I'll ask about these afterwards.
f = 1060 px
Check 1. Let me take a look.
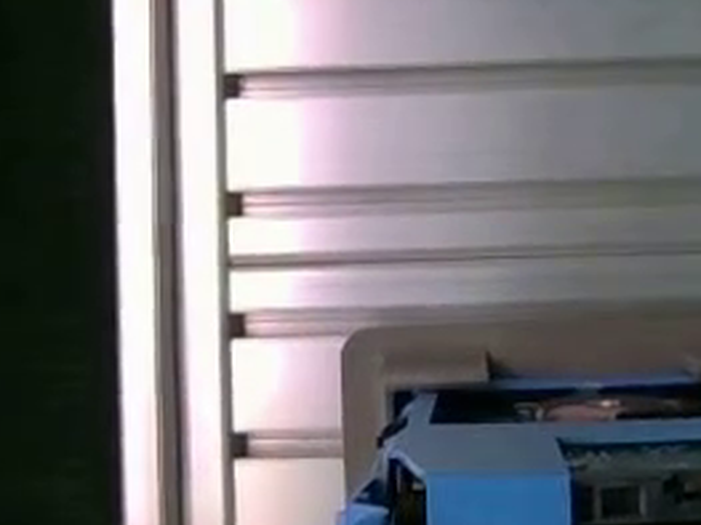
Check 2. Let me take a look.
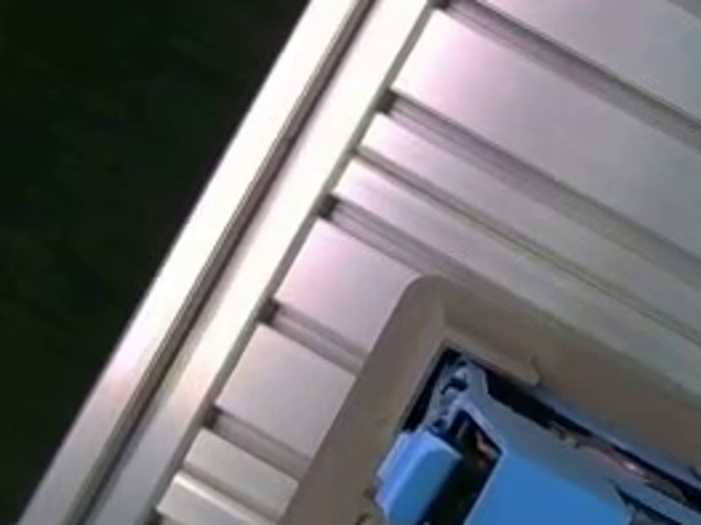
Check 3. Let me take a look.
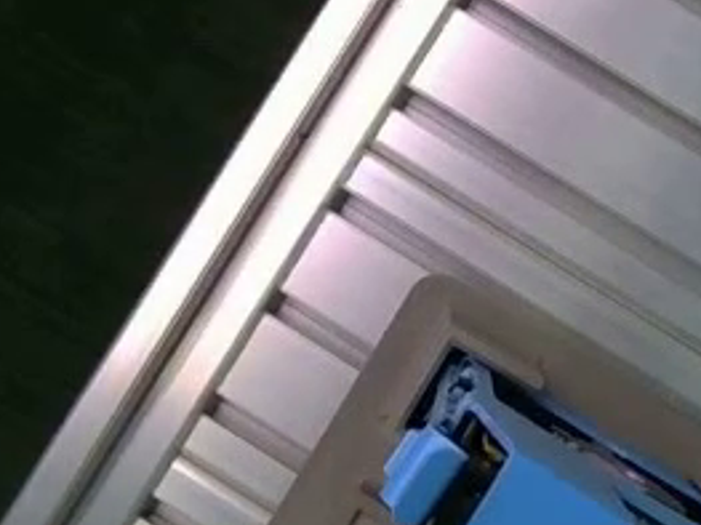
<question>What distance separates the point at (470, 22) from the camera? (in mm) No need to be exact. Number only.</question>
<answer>344</answer>
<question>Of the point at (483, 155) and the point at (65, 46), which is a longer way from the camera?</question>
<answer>point at (65, 46)</answer>
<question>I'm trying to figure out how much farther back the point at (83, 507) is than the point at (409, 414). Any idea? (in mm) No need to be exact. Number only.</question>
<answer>57</answer>
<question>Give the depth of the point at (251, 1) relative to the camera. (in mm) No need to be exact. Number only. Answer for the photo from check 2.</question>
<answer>1164</answer>
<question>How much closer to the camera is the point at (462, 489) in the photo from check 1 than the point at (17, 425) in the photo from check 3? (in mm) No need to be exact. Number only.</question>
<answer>1015</answer>
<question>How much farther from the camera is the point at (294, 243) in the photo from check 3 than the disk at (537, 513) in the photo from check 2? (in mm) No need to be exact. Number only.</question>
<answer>163</answer>
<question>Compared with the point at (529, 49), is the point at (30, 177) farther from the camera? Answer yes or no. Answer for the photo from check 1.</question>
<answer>yes</answer>
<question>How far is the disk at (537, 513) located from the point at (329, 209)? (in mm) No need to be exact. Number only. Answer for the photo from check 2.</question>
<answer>181</answer>
